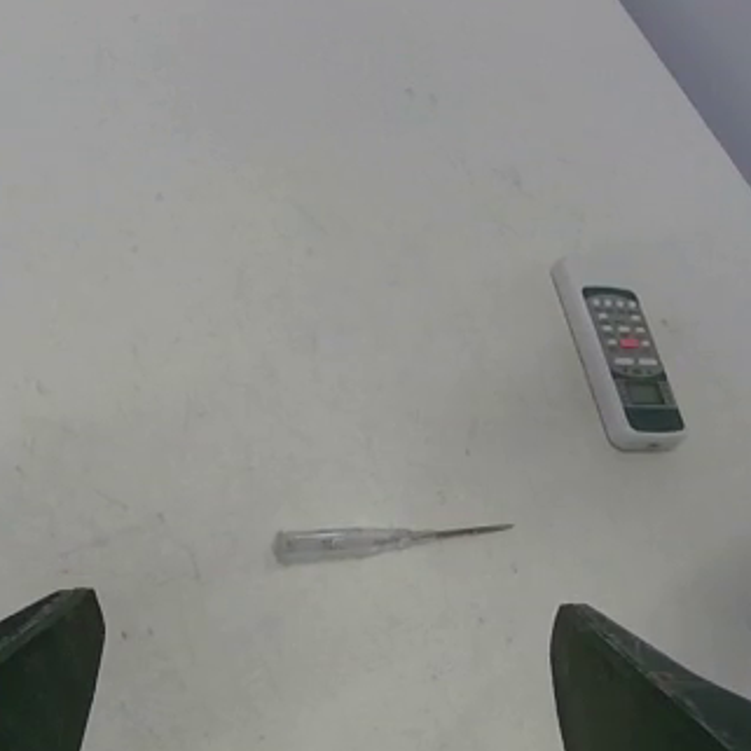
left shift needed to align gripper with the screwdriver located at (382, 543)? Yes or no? No
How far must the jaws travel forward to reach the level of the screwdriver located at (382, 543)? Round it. 8 inches
